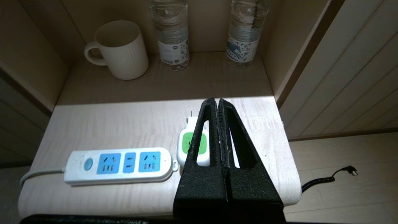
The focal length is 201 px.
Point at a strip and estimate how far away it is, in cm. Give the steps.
Pixel: (119, 164)
Edge pixels: (119, 149), (120, 183)
Apparent span = sqrt((120 - 119)^2 + (183 - 149)^2) = 34 px
Physical span ≈ 5.7 cm
Distance from the camera = focal length * physical span / apparent span = 201 * 5.7 / 34 = 33.7 cm
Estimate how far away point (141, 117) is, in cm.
41.5
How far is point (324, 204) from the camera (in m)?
1.022
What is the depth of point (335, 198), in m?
1.035
